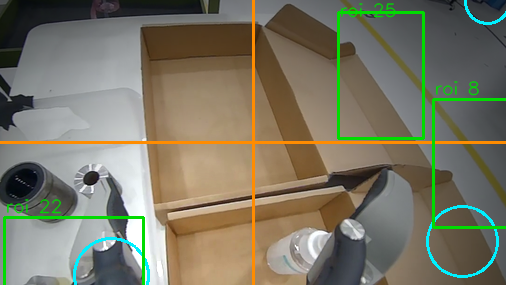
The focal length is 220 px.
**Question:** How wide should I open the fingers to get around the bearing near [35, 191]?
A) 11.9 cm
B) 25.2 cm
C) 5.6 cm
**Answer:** C

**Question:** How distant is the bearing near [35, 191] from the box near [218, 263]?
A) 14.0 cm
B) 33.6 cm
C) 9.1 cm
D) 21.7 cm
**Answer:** D

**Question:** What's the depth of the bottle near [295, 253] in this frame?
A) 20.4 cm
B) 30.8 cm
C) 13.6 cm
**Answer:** A

